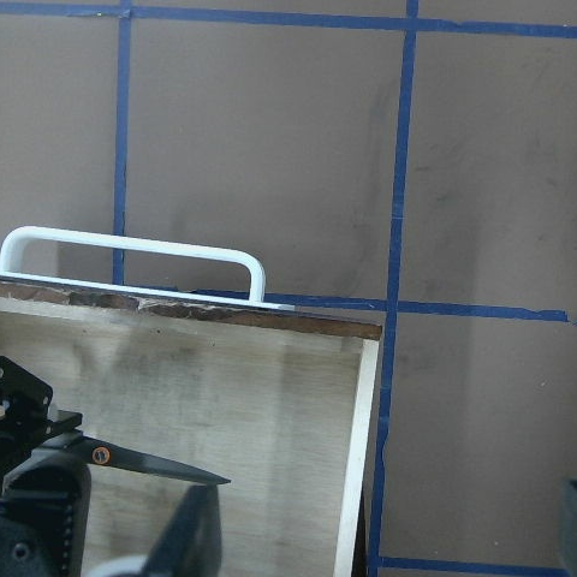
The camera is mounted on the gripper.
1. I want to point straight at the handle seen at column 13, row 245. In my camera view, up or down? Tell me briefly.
Up in the wrist-cam view.
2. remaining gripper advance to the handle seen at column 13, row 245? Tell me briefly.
19 cm along the approach axis.
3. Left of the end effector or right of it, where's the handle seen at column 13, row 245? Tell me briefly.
Left, I think.
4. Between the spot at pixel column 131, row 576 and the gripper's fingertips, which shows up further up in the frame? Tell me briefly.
The gripper's fingertips are further up in the frame.
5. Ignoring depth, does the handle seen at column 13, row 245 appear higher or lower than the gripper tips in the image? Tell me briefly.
In the image, the handle seen at column 13, row 245 appears higher than the gripper tips.
